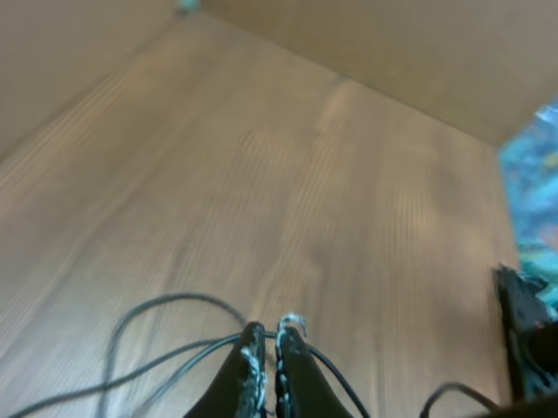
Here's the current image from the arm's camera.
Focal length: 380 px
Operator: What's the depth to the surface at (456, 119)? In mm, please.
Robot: approximately 911mm
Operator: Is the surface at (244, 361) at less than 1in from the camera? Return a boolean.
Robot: false
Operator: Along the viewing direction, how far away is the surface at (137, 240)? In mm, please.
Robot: approximately 474mm
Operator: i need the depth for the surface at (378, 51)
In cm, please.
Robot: approximately 85cm
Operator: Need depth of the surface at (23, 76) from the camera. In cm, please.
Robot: approximately 46cm
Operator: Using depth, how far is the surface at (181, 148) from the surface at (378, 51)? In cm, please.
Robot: approximately 53cm
